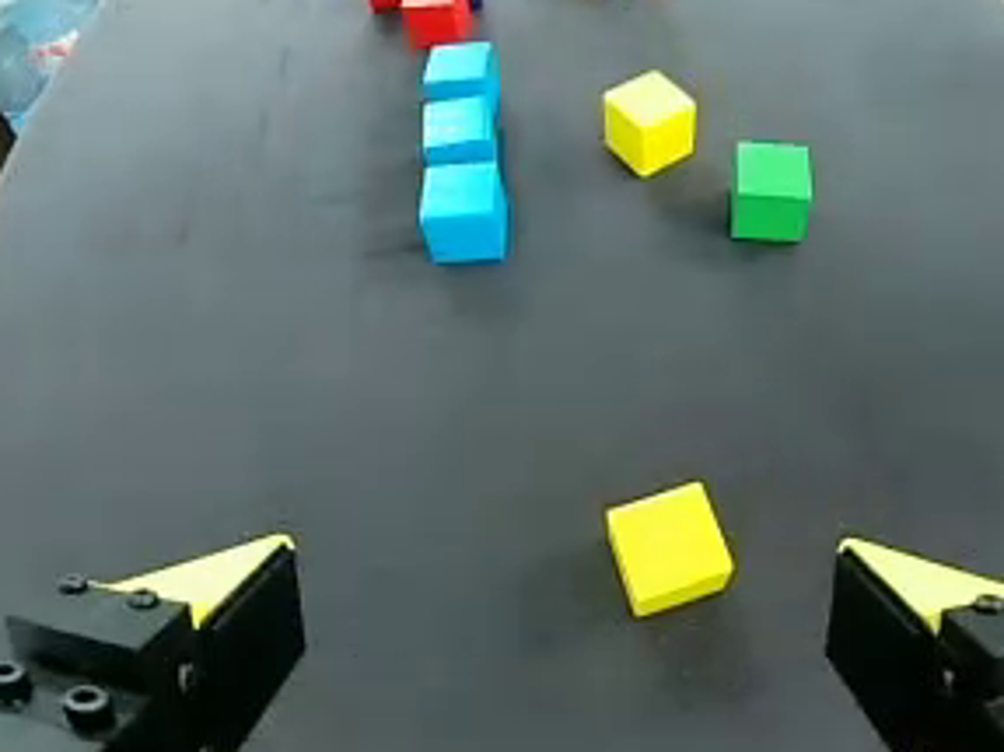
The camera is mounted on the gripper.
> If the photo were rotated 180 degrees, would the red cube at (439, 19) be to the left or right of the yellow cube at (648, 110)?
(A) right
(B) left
(A) right
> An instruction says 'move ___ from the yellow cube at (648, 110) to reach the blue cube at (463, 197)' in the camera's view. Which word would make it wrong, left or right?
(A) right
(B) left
(A) right
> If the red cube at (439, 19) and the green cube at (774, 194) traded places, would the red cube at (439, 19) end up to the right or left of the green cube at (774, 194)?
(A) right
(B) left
(A) right
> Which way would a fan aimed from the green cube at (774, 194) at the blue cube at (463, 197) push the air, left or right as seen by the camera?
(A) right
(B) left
(B) left
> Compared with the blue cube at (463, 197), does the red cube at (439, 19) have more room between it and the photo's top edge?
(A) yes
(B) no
(B) no
